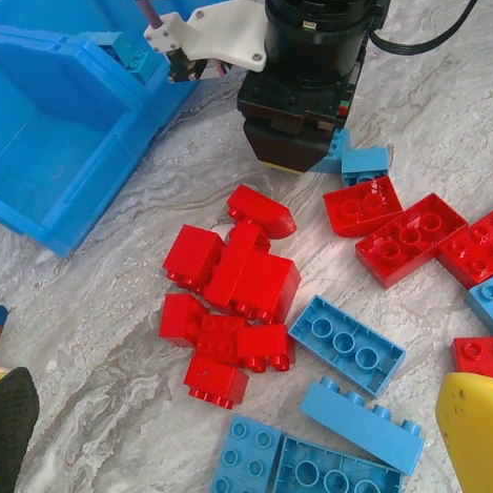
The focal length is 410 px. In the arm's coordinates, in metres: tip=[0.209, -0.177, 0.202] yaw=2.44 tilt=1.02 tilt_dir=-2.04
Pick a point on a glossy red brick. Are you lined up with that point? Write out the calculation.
Glossy red brick: pixel (484, 250)
Spot straight below the gripper: (337, 447)
Offset right in the picture ≈ 0.102 m
Offset up in the picture ≈ 0.107 m
Picture right, in the arm's axes = (cos(yaw), sin(yaw)) = (cos(2.44), sin(2.44)) = (-0.764, 0.645)
Picture up, in the arm's axes = (-sin(yaw), cos(yaw)) = (-0.645, -0.764)
Move = offset right * picture right + offset up * picture up = 0.102 * (-0.764, 0.645) + 0.107 * (-0.645, -0.764) = (-0.147, -0.016) m
Target = tip + move = (0.209, -0.177) + (-0.147, -0.016) = (0.062, -0.193) m
Distance to move = sqrt((-0.147)^2 + (-0.016)^2) = 0.148 m
Lined up (within 0.02 m)? 0.148 >= 0.02, so no
